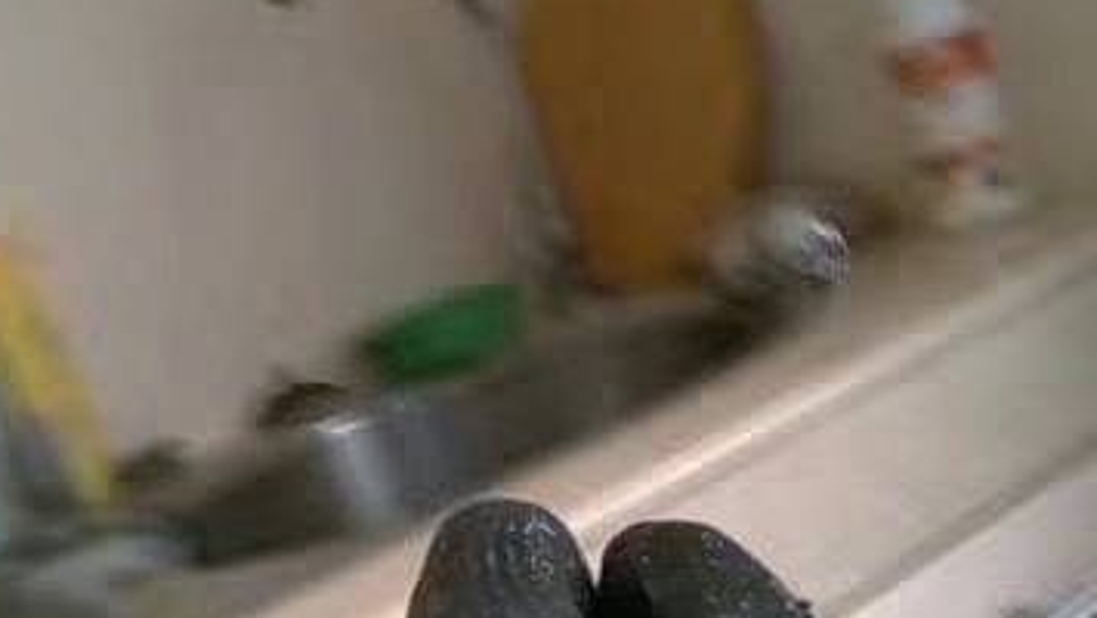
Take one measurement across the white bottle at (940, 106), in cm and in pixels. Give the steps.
Real size ~ 5.2 cm
Opposite edges: (906, 116), (998, 91)
Apparent size = sqrt((998 - 906)**2 + (116 - 91)**2) = 95 px
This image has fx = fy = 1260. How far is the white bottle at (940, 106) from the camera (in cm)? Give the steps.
Depth = focal length * real size / apparent size = 1260 * 5.2 / 95 = 69.0 cm
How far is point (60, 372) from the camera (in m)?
0.870
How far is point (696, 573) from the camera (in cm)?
8.3
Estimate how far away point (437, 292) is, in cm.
104.4
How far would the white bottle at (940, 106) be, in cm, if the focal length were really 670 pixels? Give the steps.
Depth = focal length * real size / apparent size = 670 * 5.2 / 95 = 36.7 cm
